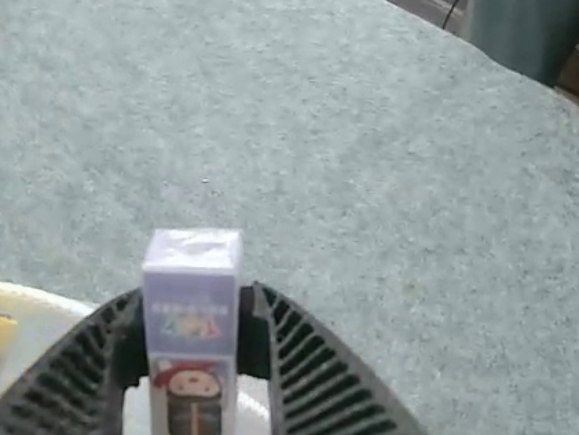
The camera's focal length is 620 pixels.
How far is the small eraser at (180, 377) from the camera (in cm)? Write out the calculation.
Actual size ≈ 1.7 cm
Edge pixels: (150, 377), (235, 377)
Size in the image = 235 − 150 = 85 px
Depth = focal length × actual size ÷ size in the image = 620 × 1.7 ÷ 85 = 12.4 cm
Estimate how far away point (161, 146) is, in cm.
44.3
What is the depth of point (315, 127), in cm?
44.8
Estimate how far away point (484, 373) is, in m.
0.338
